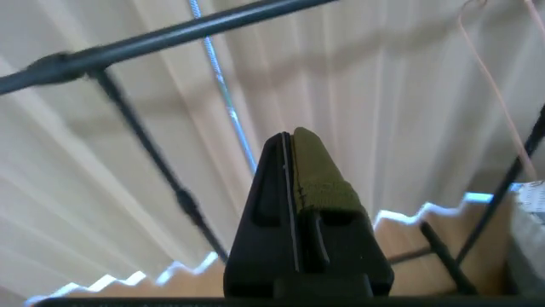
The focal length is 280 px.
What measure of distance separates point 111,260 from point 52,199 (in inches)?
17.45

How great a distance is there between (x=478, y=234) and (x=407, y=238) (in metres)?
0.363

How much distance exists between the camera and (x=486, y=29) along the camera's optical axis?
656 mm

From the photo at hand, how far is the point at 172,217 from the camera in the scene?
1.006m

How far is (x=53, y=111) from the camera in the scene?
0.650 m

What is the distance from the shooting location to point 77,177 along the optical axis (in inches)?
32.77

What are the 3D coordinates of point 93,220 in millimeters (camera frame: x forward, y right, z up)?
(953, -598, -237)

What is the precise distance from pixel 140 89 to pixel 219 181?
415 mm

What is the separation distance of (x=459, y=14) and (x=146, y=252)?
4.339 feet

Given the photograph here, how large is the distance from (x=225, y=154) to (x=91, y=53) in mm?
525

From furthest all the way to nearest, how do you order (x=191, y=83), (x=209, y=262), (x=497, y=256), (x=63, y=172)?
(x=209, y=262) → (x=497, y=256) → (x=63, y=172) → (x=191, y=83)

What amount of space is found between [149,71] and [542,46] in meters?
0.968

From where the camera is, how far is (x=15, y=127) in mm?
683

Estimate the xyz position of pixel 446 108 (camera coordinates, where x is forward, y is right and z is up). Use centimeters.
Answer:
(79.2, 51.6, 12.3)

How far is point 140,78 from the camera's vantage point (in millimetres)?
618

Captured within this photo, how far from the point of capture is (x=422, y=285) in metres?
1.046

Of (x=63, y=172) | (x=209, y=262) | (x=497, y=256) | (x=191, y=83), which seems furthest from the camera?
(x=209, y=262)

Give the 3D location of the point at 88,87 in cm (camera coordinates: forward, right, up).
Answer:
(62.8, -40.3, 14.5)

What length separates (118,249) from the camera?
3.542 feet

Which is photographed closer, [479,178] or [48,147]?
[48,147]

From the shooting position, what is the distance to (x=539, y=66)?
74.2 centimetres

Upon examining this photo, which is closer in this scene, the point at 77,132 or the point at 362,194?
the point at 77,132

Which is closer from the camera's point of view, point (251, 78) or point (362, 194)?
point (251, 78)
